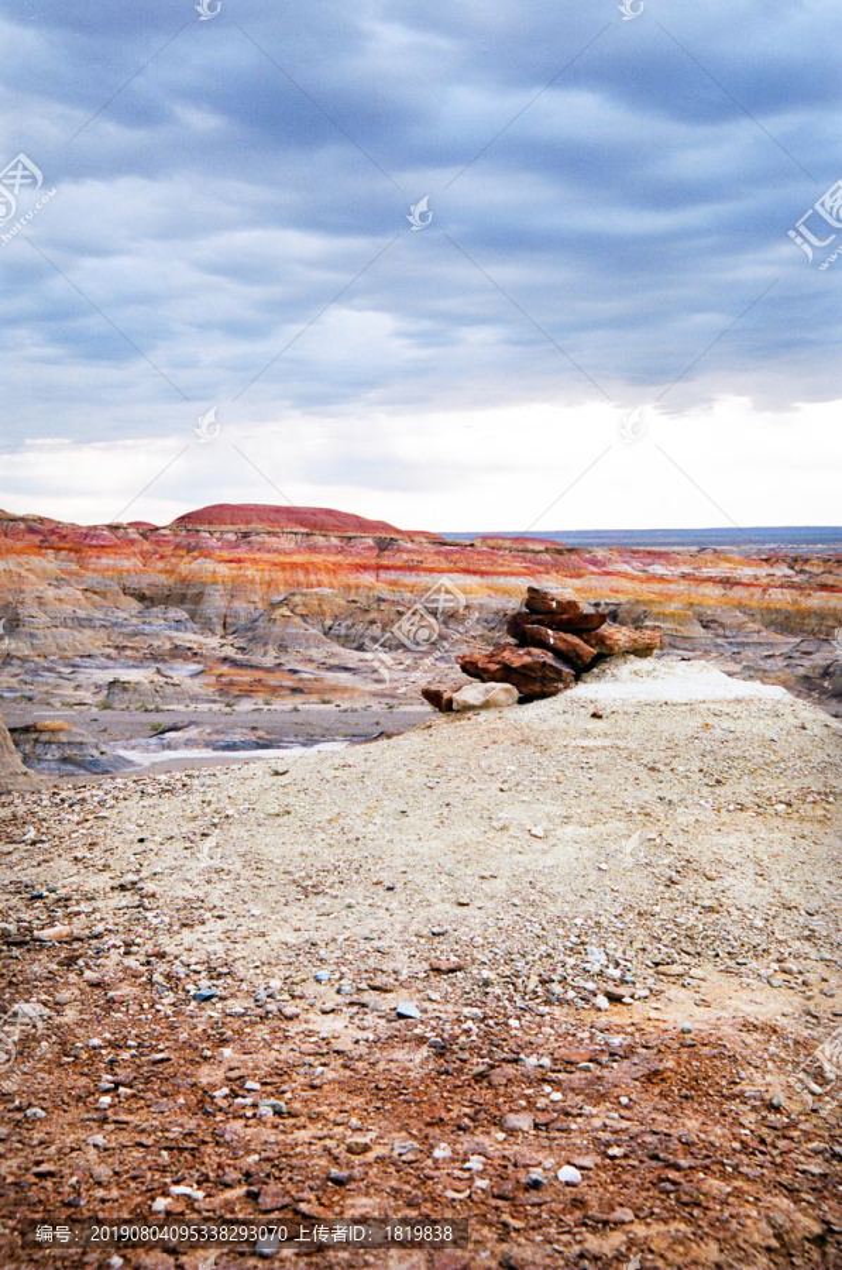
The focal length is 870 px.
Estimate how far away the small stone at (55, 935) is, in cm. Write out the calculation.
Edges: (32, 937), (73, 931)
Physical size ≈ 37.2 cm
Apparent size = sqrt((73 - 32)^2 + (937 - 931)^2) = 41 px
Distance from the camera = focal length * physical size / apparent size = 870 * 37.2 / 41 = 789.4 cm
